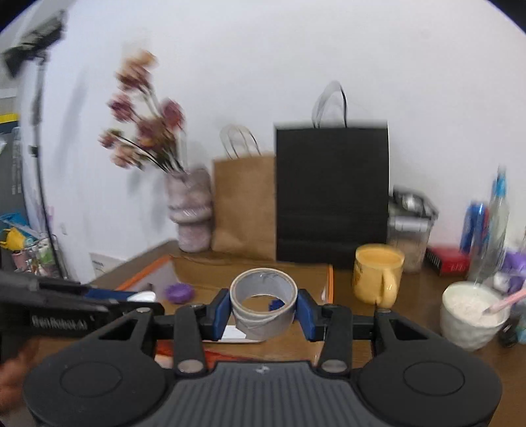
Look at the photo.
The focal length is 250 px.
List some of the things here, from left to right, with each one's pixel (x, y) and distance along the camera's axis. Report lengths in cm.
- purple tape roll: [179, 293]; 43.1 cm
- marbled ceramic vase: [189, 194]; 63.2 cm
- brown paper bag: [244, 204]; 62.4 cm
- black paper bag: [332, 184]; 48.7 cm
- yellow mug: [378, 269]; 37.4 cm
- clear plastic container: [410, 235]; 45.8 cm
- red box: [445, 260]; 43.8 cm

